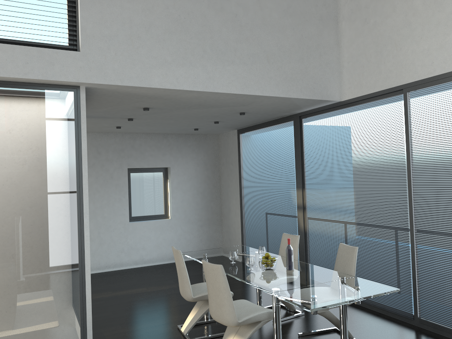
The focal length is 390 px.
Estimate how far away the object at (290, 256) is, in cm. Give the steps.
Edge pixels: (288, 238), (290, 270)
Real span: about 33.8 cm
Apparent span = sqrt((290 - 288)^2 + (270 - 238)^2) = 32 px
Distance from the camera = focal length * real span / apparent span = 390 * 33.8 / 32 = 411.9 cm
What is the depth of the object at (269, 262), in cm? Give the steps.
Edge pixels: (259, 262), (276, 262)
Real span: about 18.5 cm
Apparent span = 276 - 259 = 17 px
Distance from the camera = focal length * real span / apparent span = 390 * 18.5 / 17 = 424.4 cm
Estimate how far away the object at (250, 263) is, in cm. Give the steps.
Edge pixels: (250, 255), (249, 270)
Real span: about 15.4 cm
Apparent span = sqrt((250 - 249)^2 + (270 - 255)^2) = 15 px
Distance from the camera = focal length * real span / apparent span = 390 * 15.4 / 15 = 400.4 cm
